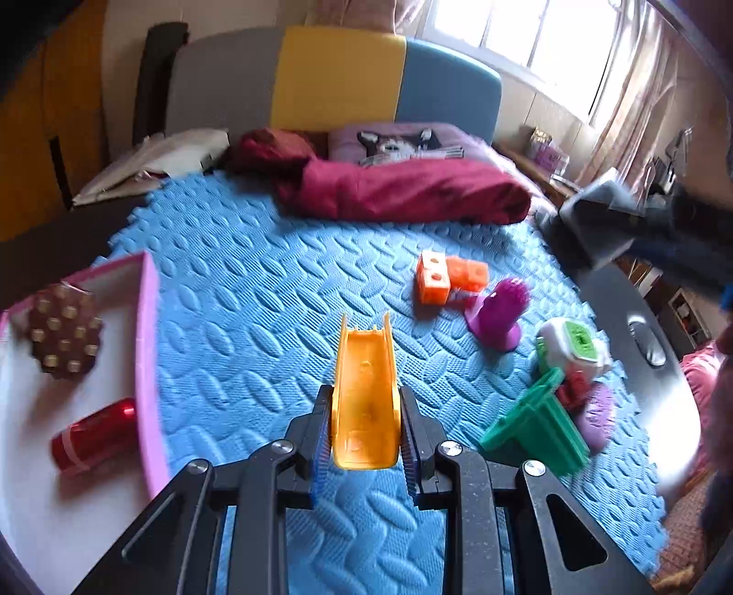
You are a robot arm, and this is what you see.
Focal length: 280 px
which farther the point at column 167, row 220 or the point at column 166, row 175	the point at column 166, row 175
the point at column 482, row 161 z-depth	50 centimetres
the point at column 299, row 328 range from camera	18 centimetres
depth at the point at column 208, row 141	47 centimetres
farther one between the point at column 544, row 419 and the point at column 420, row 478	the point at column 544, row 419
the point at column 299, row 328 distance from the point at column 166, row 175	43 centimetres
